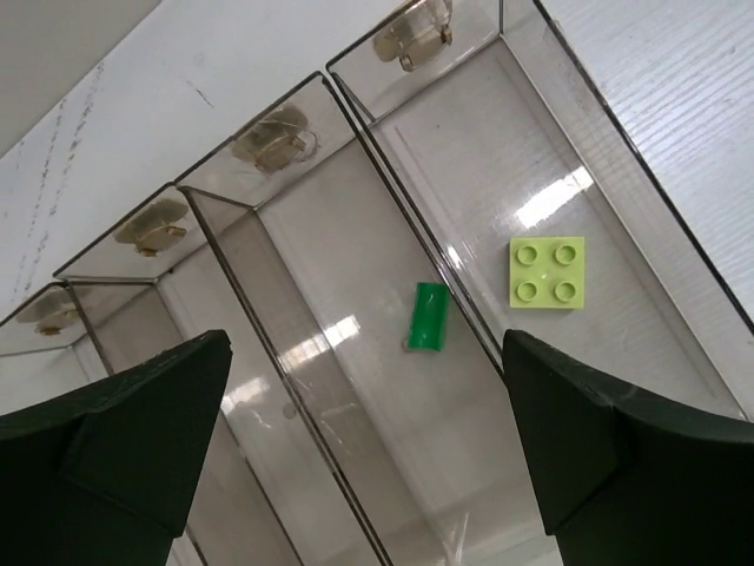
**Question:** sideways move needed to align with the green lego @ (546, 264) in millimeters? Count left as positive.
**Answer:** -79

**Question:** Determine if the end effector, advanced 38 millimeters along its pointing direction, would still be short of the green lego @ (546, 264).
**Answer:** Yes

